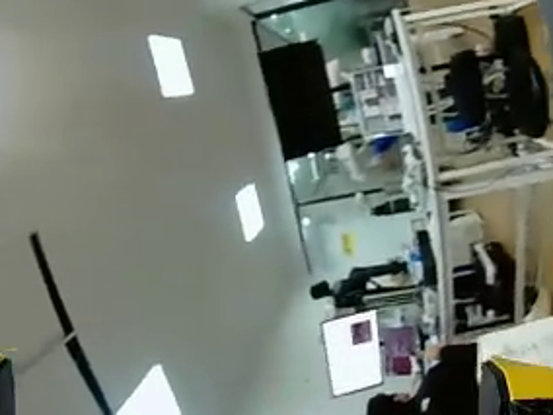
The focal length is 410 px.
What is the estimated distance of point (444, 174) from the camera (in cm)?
173.4

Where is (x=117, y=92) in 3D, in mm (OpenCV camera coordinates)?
(-1143, -829, 2736)

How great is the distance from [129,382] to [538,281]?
8.917ft

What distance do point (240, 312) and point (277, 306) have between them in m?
1.31

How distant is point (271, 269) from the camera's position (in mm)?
5488

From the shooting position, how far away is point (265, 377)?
4.25 metres

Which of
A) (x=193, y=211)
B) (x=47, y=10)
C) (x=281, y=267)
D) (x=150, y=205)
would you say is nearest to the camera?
(x=47, y=10)

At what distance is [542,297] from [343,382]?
1.40m

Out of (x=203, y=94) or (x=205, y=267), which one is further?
(x=203, y=94)

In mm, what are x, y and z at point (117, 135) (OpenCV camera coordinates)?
(-1105, -500, 2690)

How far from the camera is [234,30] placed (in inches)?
213.78

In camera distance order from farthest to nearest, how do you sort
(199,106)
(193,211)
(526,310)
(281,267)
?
1. (281,267)
2. (199,106)
3. (193,211)
4. (526,310)

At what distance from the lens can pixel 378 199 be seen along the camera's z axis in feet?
18.96

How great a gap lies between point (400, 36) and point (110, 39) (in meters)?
2.15

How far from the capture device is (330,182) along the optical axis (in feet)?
20.05

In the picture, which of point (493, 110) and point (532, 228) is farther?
point (493, 110)

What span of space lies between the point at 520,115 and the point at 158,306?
2602mm

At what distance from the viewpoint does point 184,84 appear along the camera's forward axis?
3.79 meters

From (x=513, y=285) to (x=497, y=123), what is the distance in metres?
1.24

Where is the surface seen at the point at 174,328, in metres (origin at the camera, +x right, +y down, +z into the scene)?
(-0.783, 0.947, 3.037)

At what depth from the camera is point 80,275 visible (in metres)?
2.16

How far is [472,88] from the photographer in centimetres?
143.9

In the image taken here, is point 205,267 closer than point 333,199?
Yes
